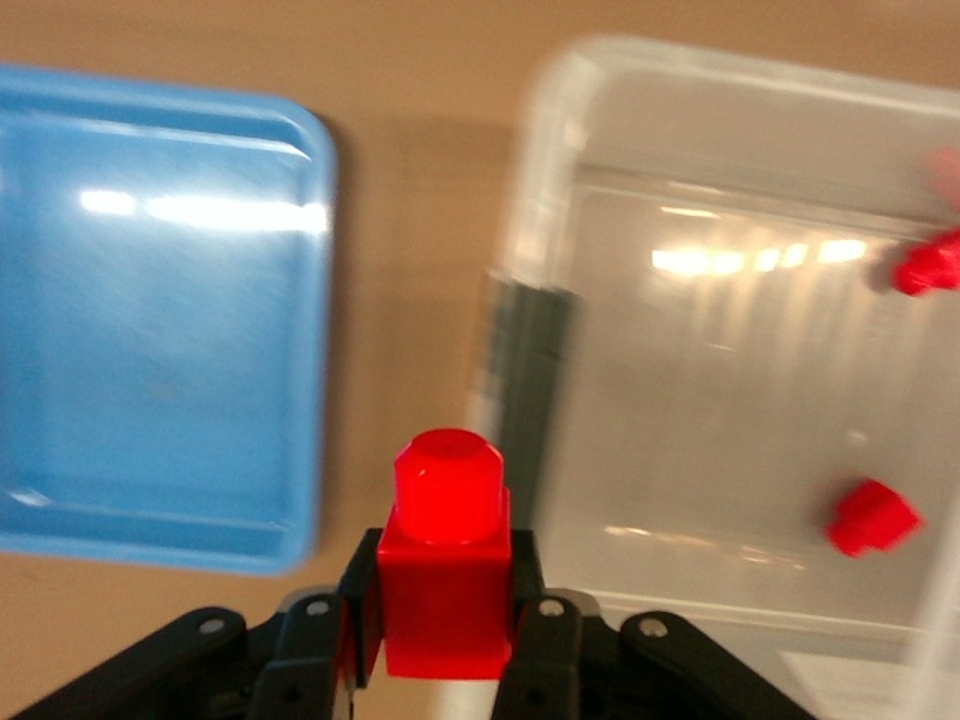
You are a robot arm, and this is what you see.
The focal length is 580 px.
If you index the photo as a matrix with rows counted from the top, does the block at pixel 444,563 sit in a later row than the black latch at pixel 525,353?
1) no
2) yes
2) yes

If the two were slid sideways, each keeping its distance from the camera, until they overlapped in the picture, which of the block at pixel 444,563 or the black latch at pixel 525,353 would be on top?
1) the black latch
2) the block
2) the block

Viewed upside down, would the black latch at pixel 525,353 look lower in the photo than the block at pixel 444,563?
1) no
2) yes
2) yes

